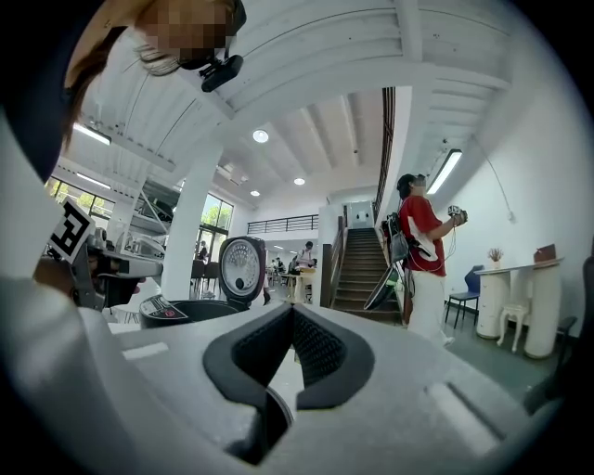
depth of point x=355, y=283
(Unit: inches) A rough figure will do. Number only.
111
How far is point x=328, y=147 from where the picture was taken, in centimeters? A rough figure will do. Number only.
562
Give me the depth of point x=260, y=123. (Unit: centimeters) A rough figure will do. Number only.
131
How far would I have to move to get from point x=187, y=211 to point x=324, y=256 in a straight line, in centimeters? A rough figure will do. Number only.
213
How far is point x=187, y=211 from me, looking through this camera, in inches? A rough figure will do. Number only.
51
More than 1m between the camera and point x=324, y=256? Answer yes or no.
yes
